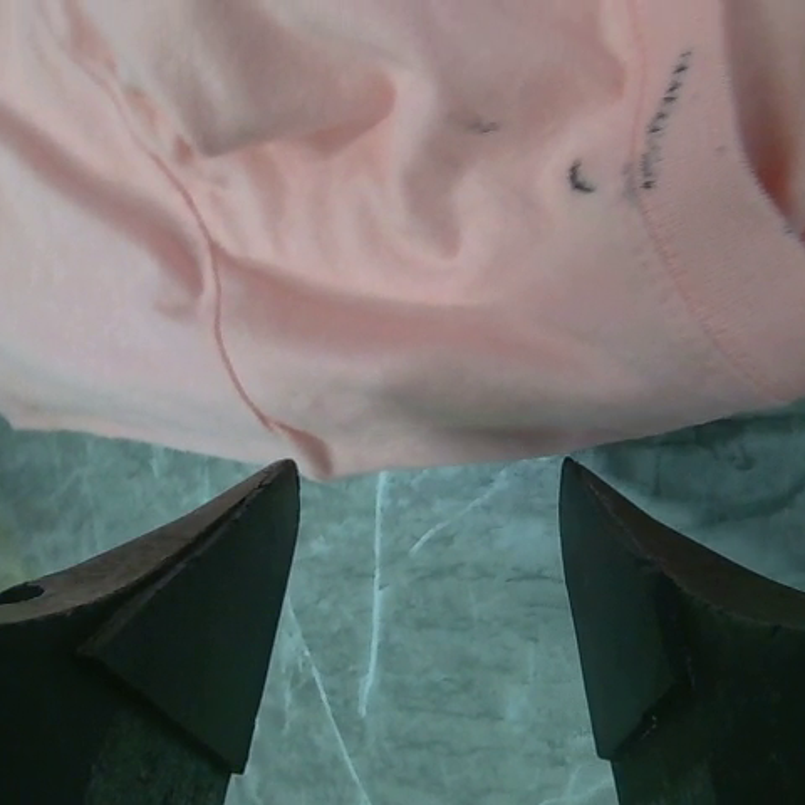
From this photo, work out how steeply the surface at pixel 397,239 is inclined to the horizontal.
3°
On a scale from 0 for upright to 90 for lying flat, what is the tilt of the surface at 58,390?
65°
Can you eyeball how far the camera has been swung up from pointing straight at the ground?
39°
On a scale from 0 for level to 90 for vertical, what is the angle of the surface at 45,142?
27°
